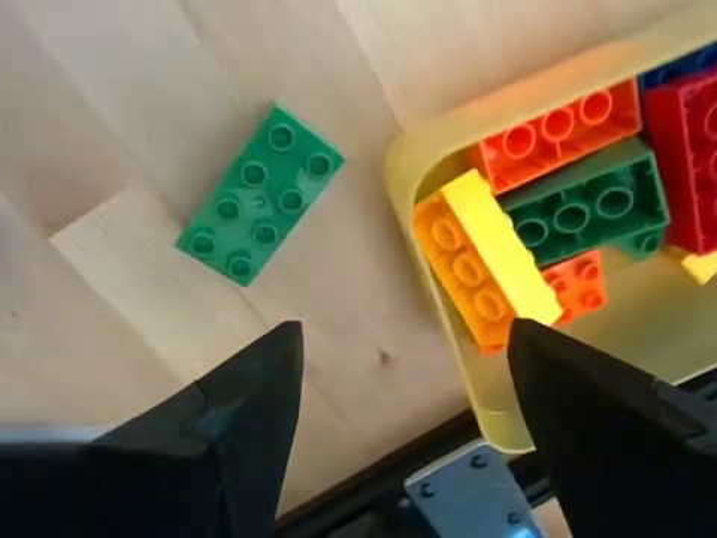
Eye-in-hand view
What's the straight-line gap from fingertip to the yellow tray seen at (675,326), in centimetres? 17.2 cm
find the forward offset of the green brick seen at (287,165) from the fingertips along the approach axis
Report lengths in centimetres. 8.1 cm
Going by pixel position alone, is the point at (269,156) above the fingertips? Yes
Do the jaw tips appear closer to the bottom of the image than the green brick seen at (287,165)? Yes
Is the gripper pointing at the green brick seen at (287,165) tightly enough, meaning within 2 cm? No
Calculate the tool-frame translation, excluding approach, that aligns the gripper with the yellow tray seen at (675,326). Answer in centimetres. Right 13.3 cm and down 4.5 cm
